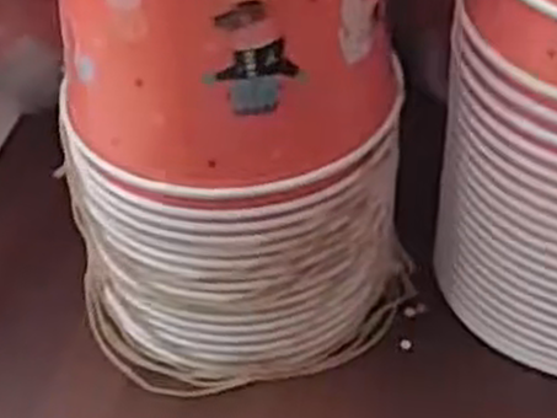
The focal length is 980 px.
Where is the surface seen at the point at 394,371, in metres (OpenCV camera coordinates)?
(0.060, 0.084, 0.517)

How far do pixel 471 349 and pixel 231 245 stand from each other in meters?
0.150

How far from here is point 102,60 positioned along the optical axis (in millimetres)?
412

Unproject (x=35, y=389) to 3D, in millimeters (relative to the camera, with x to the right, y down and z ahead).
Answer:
(-128, 94, 518)

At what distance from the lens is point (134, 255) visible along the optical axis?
0.478 meters

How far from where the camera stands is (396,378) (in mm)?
514

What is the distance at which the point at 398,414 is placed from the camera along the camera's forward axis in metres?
0.498

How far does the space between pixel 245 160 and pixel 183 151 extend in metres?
0.027

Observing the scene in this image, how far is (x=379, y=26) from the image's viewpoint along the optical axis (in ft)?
1.418

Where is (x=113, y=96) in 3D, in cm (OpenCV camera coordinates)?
(-7.2, -4.9, 42.2)

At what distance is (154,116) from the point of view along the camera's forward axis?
16.35 inches

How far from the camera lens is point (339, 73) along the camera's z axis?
16.46 inches

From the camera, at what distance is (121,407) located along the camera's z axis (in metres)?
0.510

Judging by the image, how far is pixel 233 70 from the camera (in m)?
0.394

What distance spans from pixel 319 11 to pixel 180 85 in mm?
65
